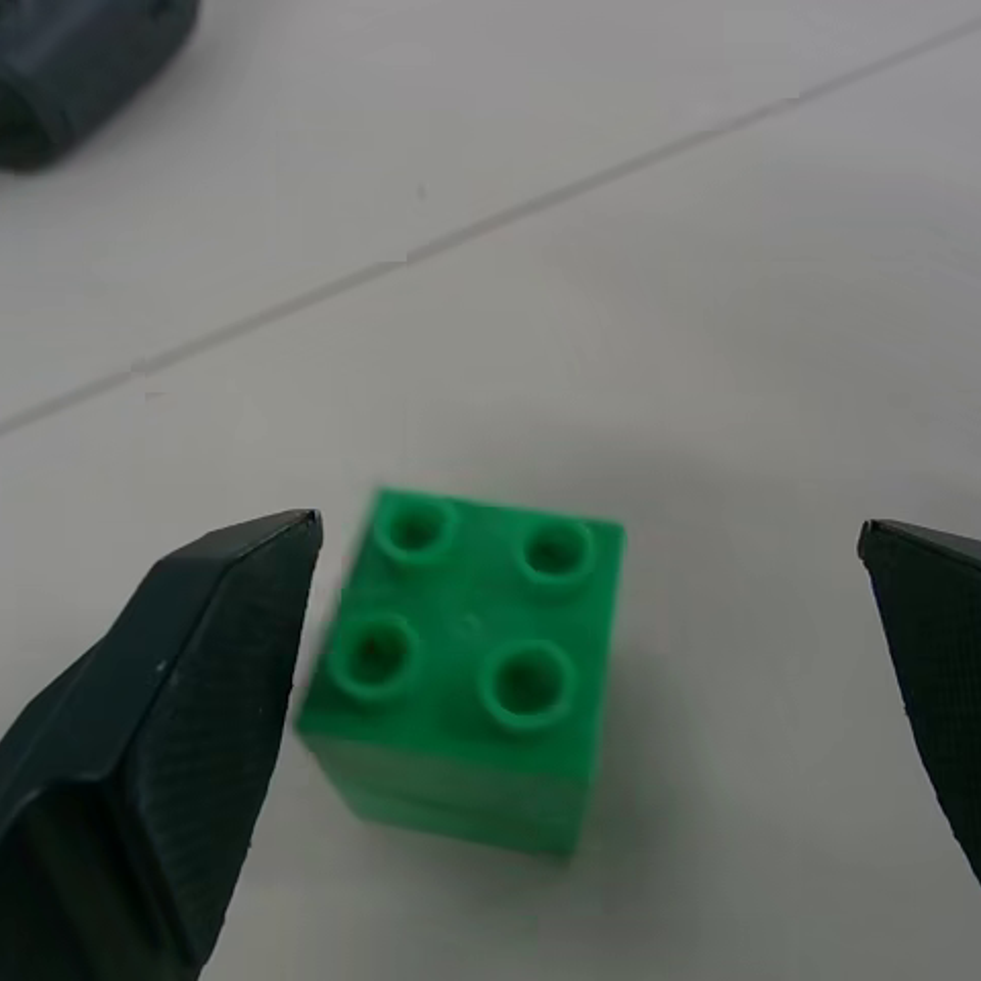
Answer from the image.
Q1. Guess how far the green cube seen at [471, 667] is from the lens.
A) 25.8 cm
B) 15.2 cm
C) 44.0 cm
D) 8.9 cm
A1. D

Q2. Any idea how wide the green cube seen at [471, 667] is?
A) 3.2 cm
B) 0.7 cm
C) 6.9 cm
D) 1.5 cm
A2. A

